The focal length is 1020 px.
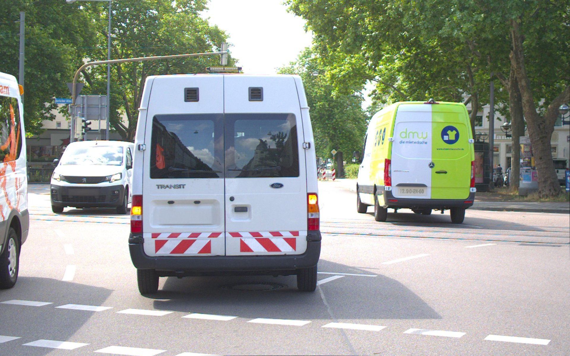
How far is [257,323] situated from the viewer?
9.13m

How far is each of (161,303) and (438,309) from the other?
2785 mm

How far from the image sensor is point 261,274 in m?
10.4

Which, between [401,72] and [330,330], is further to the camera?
[401,72]

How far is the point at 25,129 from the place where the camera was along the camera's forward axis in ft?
38.9

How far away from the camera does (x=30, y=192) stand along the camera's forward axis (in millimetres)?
12114

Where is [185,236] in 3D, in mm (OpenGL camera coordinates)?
(-965, -606, -10006)

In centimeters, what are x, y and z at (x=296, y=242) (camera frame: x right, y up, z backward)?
(13, -67, -1004)

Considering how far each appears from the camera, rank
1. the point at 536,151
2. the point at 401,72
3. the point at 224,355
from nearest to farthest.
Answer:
the point at 224,355 → the point at 536,151 → the point at 401,72

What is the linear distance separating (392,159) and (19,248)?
11.3 metres

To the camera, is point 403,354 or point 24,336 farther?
point 24,336

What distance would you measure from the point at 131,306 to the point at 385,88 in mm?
59584

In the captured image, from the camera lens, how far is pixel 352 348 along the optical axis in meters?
7.96

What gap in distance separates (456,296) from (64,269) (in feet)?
17.0

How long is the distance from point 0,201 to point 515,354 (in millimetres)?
5540

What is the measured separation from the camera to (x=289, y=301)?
10.3 m

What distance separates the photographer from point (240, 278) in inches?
415

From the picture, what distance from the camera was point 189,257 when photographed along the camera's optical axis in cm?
1008

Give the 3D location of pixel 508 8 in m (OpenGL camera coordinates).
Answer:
(8.00, 5.87, -36.10)

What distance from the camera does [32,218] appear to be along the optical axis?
12.0 meters

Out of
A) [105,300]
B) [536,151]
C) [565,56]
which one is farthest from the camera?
[565,56]

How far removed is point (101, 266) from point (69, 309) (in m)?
3.76

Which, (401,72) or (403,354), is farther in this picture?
(401,72)
